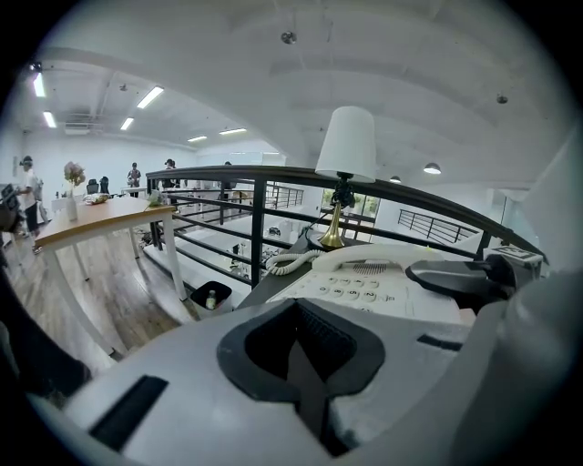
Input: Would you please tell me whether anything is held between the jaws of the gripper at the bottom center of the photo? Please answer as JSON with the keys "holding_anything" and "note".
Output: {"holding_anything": false, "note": "No object is visible between the jaws."}
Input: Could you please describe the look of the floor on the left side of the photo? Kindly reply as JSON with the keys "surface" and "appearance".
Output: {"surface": "floor", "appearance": "wood-look planks with visible grain"}
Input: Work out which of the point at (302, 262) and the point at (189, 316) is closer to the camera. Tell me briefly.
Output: The point at (302, 262) is in front.
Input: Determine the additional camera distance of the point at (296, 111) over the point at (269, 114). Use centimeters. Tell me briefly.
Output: Depth difference is 55.9 centimetres.
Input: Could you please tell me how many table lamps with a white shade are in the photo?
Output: There is one table lamp with a white shade.
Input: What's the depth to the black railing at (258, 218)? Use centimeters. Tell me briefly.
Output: Maybe 76.5 centimetres.
